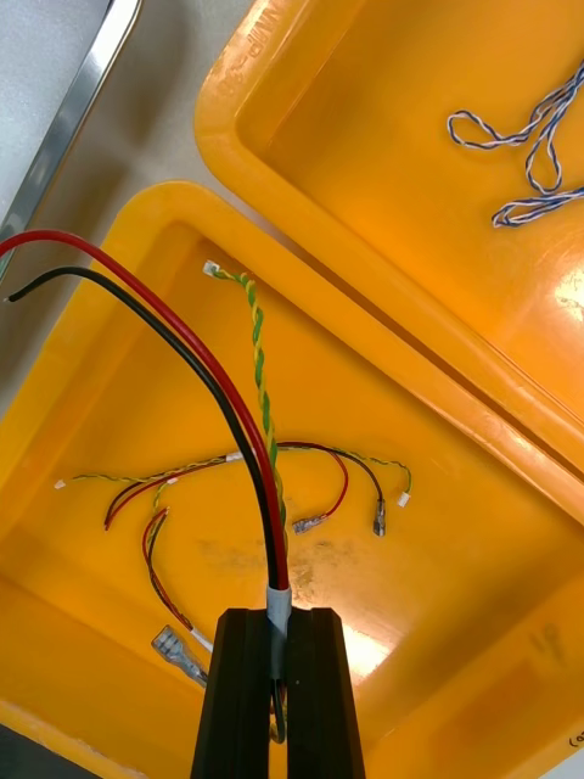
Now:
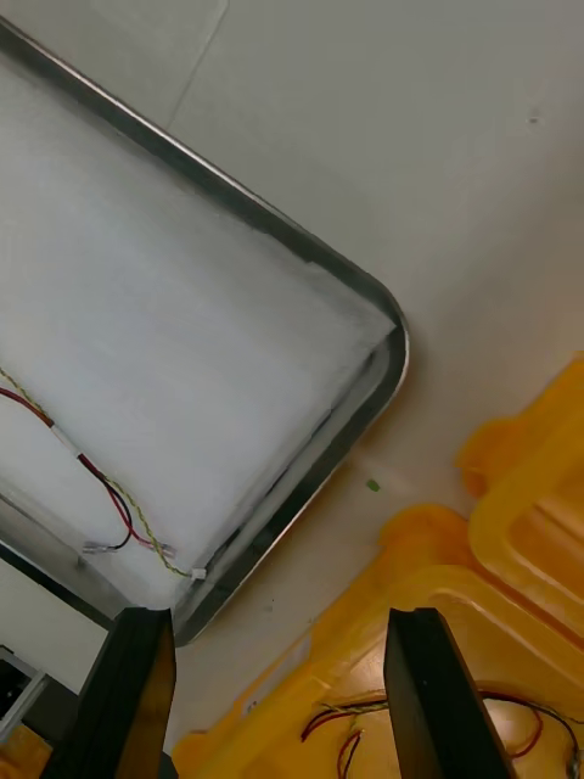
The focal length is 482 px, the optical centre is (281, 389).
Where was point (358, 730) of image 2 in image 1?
[163, 508]
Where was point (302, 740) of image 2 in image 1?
[105, 528]
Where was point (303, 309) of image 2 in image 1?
out of view
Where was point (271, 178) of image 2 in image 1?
out of view
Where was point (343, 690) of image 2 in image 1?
[143, 458]
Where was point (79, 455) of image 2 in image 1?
out of view
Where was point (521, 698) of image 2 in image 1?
[323, 446]
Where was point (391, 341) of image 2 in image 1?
out of view
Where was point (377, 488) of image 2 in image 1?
hidden
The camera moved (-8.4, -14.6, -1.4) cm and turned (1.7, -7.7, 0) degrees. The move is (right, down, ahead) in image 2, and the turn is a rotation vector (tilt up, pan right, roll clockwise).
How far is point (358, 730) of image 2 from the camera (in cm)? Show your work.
Same point in image 1: (163, 508)
Lens distortion: too large to triangulate
Estimated depth ~ 31.6 cm
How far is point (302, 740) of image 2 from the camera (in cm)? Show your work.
Same point in image 1: (105, 528)
Lens distortion: too large to triangulate
Estimated depth ~ 32.7 cm
